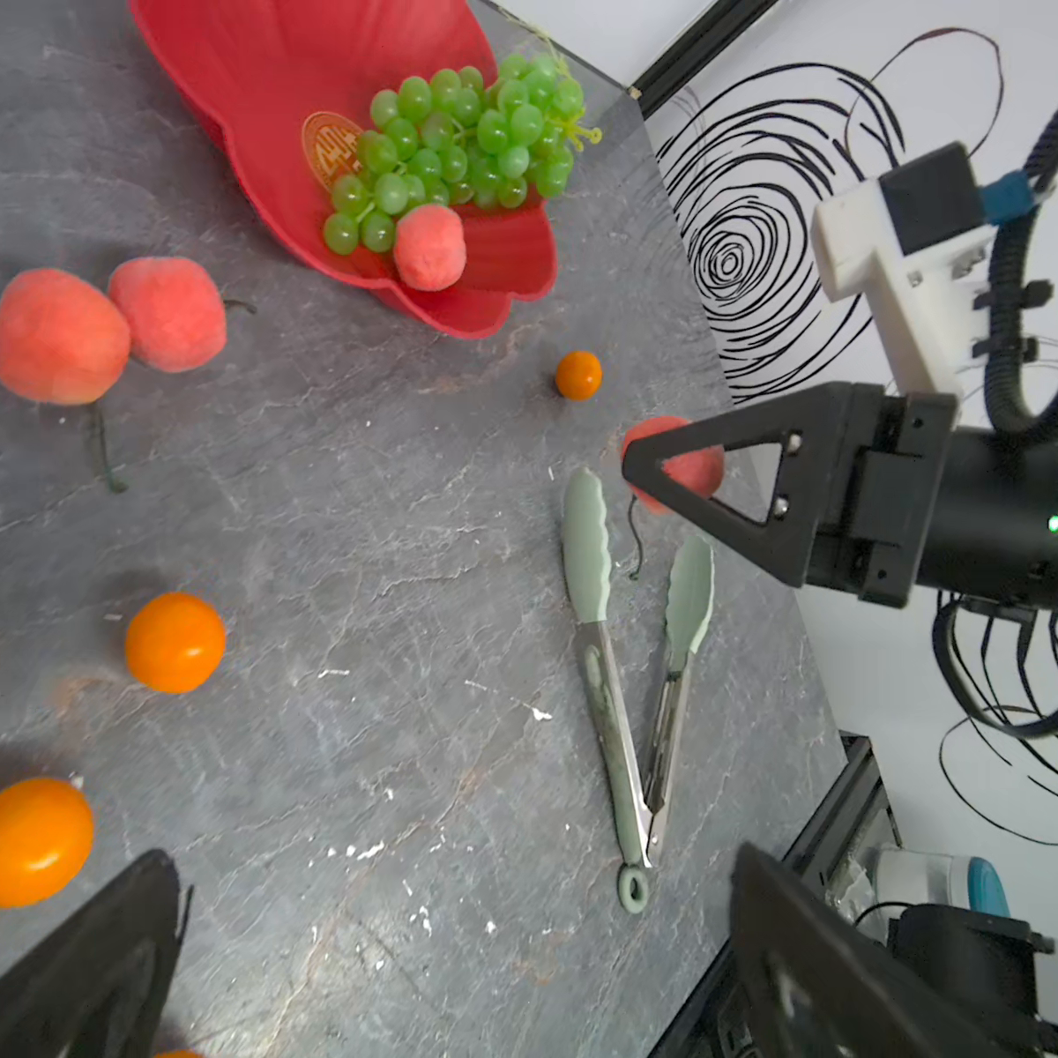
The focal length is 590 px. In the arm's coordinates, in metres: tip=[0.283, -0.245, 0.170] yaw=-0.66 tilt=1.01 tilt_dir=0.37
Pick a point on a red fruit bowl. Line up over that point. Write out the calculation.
Red fruit bowl: pixel (278, 68)
Spot straight below the gripper: (165, 819)
Gap right in the picture ≈ 0.003 m
Gap up in the picture ≈ 0.360 m
Picture right, in the arm's axes = (cos(yaw), sin(yaw)) = (cos(-0.66), sin(-0.66)) = (0.790, -0.613)
Picture up, in the arm's axes = (-sin(yaw), cos(yaw)) = (0.613, 0.790)
Move = gap right · picture right + gap up · picture up = 0.003 · (0.790, -0.613) + 0.360 · (0.613, 0.790) = (0.223, 0.283) m
New position = tip + move = (0.283, -0.245) + (0.223, 0.283) = (0.506, 0.038) m
Distance to move = √(0.223² + 0.283²) = 0.360 m
Lined up already (within 0.02 m)? 0.360 ≥ 0.02, so no
